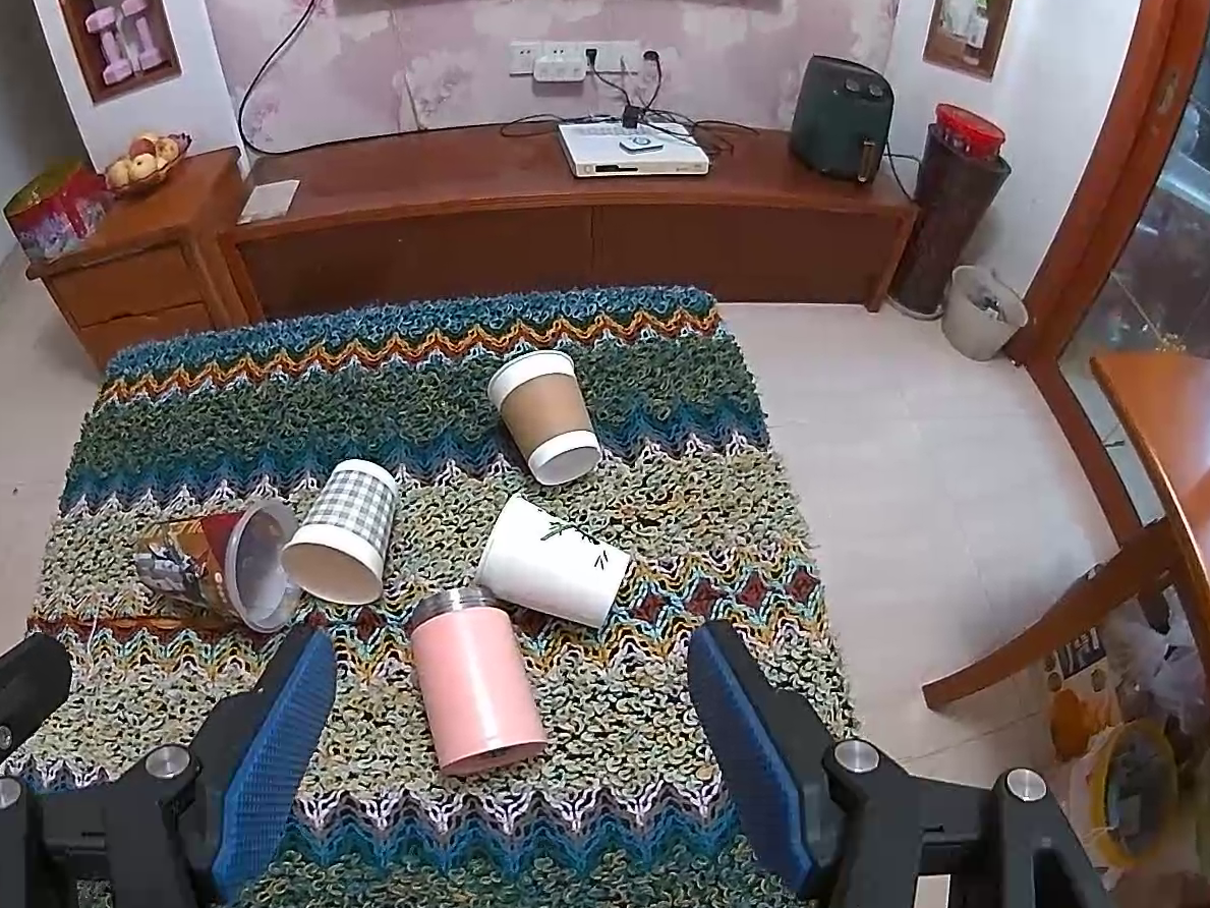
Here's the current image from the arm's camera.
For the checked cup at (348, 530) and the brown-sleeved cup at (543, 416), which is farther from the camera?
brown-sleeved cup
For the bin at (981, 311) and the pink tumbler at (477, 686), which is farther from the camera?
bin
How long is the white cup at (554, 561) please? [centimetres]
8.7
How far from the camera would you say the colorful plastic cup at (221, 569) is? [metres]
0.369
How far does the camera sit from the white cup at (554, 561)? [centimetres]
38.1
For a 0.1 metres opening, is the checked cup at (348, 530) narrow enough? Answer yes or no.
yes
